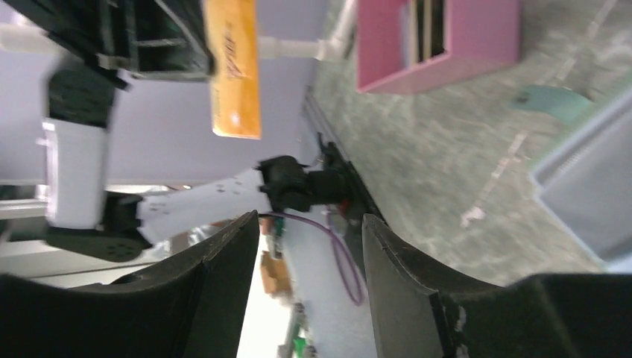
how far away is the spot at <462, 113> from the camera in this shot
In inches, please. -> 12.6 inches.
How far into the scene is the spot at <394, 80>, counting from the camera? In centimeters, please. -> 30.6 centimeters.
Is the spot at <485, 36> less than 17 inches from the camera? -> Yes.
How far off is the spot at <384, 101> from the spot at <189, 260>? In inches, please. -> 16.2 inches.
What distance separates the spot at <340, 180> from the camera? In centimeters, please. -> 56.5 centimeters.
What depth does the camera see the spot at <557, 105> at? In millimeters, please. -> 232 millimeters.
